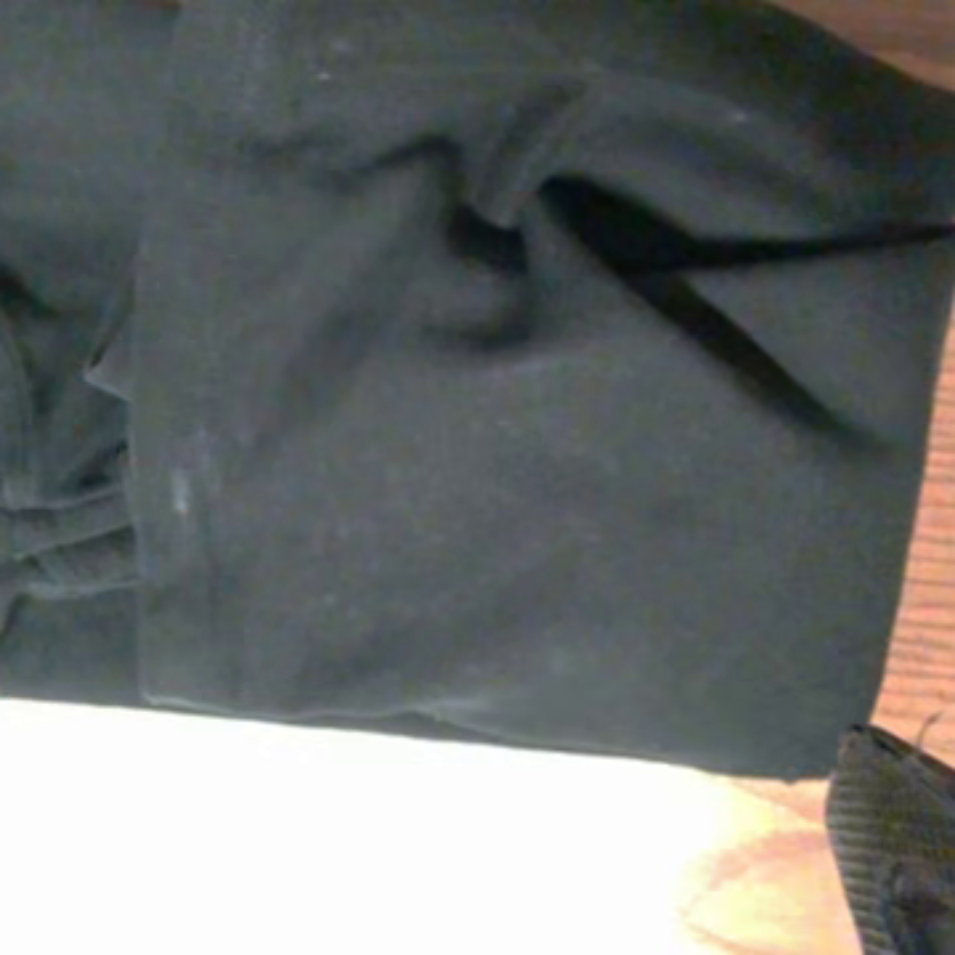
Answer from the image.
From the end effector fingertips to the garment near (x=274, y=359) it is 0.13 metres.
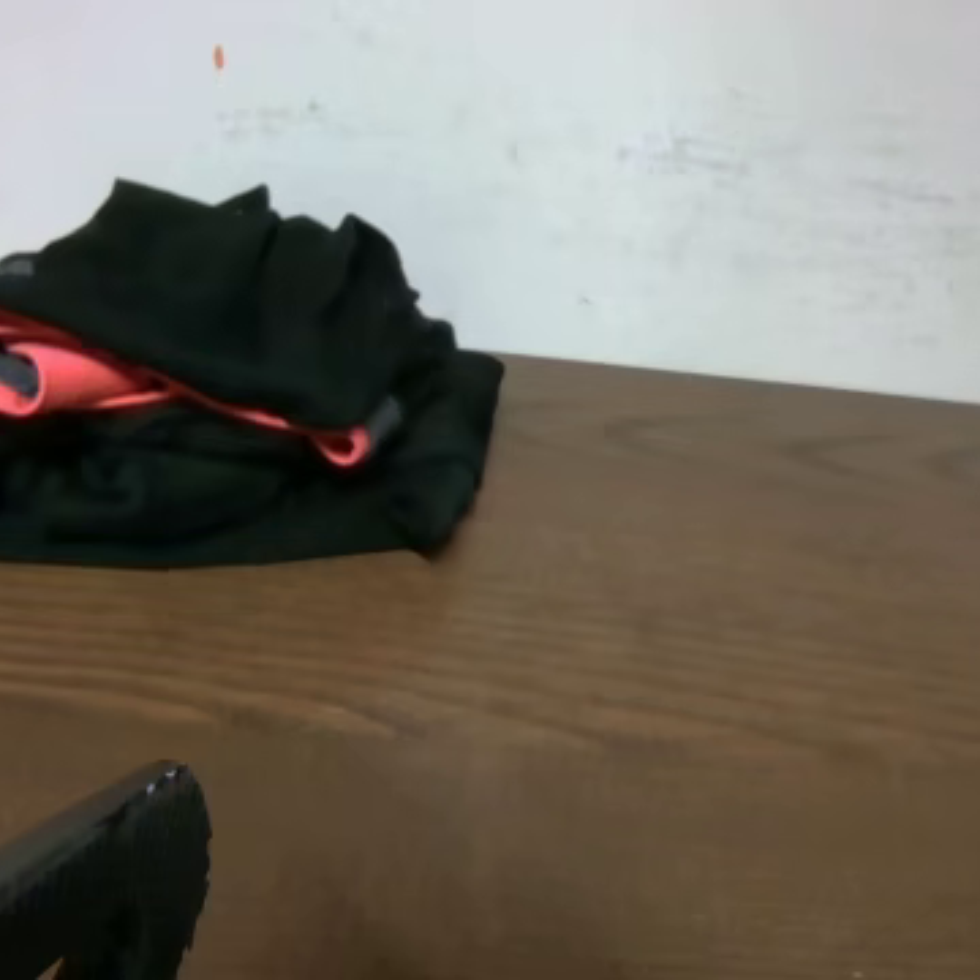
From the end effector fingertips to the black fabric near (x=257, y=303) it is 0.33 metres.
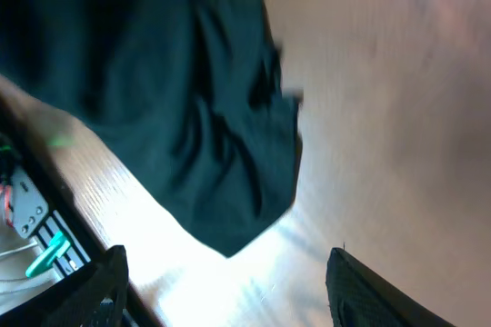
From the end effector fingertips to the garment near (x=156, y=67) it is 0.23 metres.
